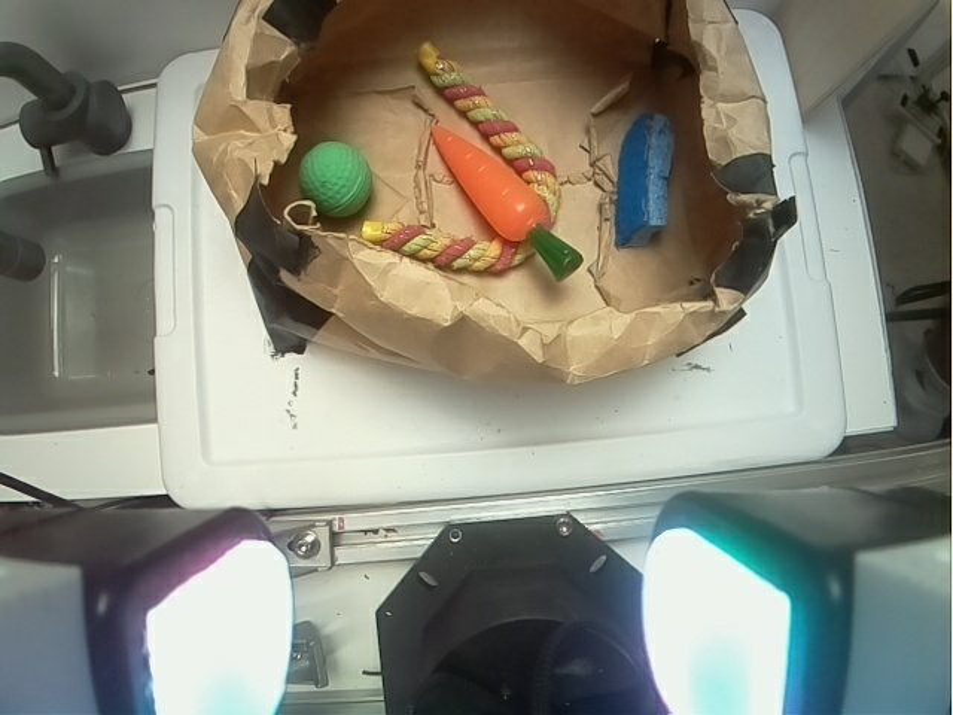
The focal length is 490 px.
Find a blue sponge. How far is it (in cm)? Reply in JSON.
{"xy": [641, 207], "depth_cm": 27.1}
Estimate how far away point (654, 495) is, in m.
0.279
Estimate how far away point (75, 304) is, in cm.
32.4
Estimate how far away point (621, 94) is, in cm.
29.7
